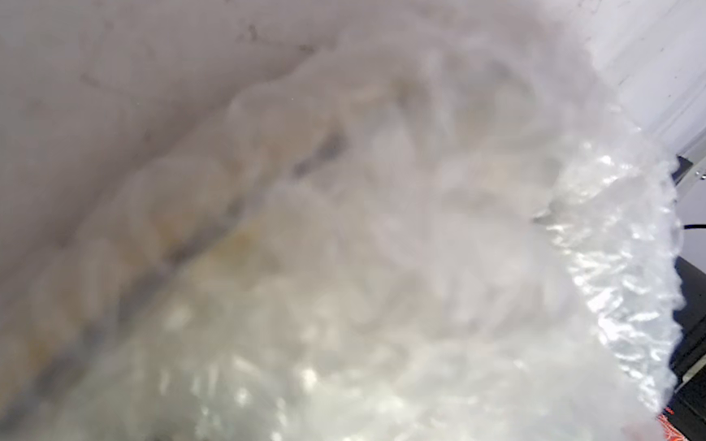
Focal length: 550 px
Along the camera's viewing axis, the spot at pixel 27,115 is 4.8 cm out.
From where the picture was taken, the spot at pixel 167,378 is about 7.8 cm away.
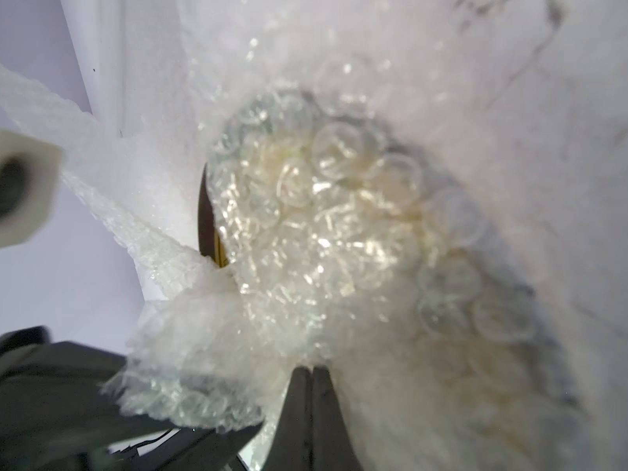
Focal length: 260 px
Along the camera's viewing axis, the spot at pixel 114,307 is 52.3 cm out.
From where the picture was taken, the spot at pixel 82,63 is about 39.8 cm away.
